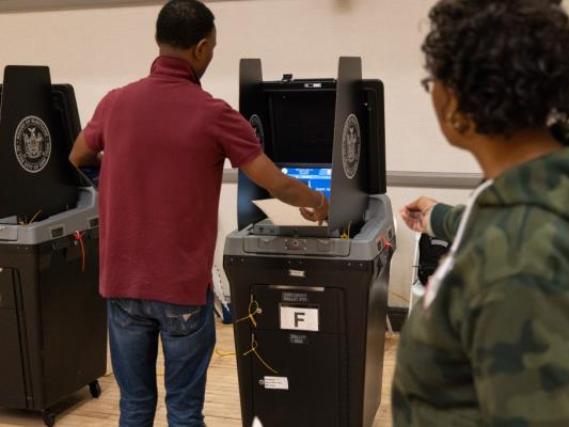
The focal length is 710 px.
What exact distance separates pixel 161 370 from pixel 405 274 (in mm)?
1453

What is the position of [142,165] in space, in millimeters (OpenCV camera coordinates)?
(-395, -132, 1962)

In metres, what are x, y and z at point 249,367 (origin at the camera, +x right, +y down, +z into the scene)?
(-0.13, 0.56, 2.55)

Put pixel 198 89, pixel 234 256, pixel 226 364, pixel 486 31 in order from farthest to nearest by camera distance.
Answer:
pixel 226 364
pixel 234 256
pixel 198 89
pixel 486 31

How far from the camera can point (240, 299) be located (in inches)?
97.5

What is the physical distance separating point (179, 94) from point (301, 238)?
2.20 feet

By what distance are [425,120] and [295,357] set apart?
1817 millimetres

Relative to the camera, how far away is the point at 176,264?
2.02m

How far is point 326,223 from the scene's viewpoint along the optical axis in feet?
7.84

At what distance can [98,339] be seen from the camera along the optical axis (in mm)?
3218

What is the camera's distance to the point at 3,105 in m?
2.66

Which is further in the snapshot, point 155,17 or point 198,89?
point 155,17

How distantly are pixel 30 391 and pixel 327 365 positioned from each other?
1.30 meters

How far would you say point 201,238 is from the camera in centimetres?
205

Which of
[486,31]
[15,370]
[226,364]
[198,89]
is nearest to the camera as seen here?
[486,31]

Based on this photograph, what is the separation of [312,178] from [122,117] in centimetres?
87

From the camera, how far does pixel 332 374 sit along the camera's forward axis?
247 cm

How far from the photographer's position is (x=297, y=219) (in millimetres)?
2297

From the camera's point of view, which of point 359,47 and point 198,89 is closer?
point 198,89

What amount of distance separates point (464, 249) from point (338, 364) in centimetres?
161

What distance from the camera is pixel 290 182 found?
207cm

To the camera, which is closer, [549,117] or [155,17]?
[549,117]

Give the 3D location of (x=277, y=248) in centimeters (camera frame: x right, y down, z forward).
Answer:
(-3, 12, 239)
